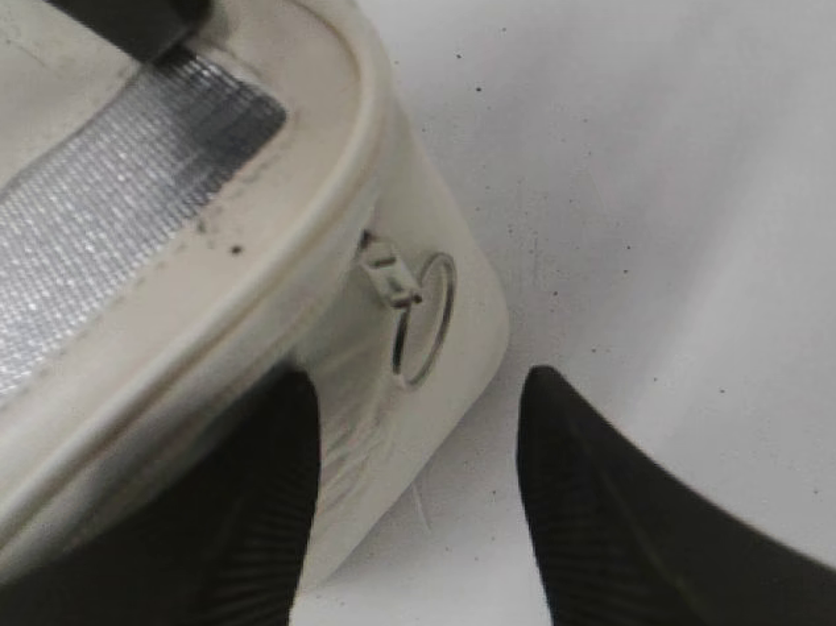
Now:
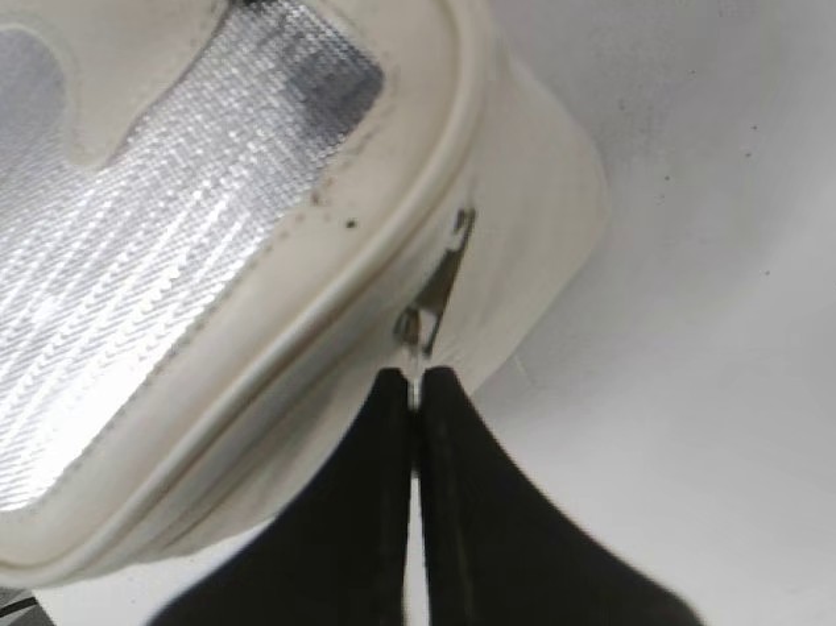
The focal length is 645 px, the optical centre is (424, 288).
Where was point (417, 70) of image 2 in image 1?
[318, 108]
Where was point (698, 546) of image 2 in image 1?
out of view
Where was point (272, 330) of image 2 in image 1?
[132, 365]
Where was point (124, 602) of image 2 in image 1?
out of view
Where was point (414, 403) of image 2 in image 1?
on the gripper
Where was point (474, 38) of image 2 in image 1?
[374, 76]
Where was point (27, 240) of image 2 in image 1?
out of view
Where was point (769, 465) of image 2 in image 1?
hidden
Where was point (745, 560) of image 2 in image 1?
out of view
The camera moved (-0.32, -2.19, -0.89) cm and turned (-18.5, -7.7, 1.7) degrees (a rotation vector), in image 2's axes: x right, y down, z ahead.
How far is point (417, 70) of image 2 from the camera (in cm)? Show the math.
In image 1: (318, 108)
Lens distortion: small
Without the rotation = (318, 108) rotated by (18.5, 7.7, -1.7) degrees = (387, -141)
Parallax in y = -141 − 70 = -211 px
Pixels from centre = -141 − 288 = -429 px
Depth = (focal length × move down − pixels from centre × move ahead) ÷ parallax = (645 × (-2.19) − (-429) × (-0.89)) ÷ (-211) = (-1412.55 − 381.81) ÷ (-211) = -1794.36 ÷ (-211) = 8.5 cm
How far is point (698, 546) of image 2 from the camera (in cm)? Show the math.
In image 1: out of view, so can't triangulate
Estimated depth ≈ 19.3 cm
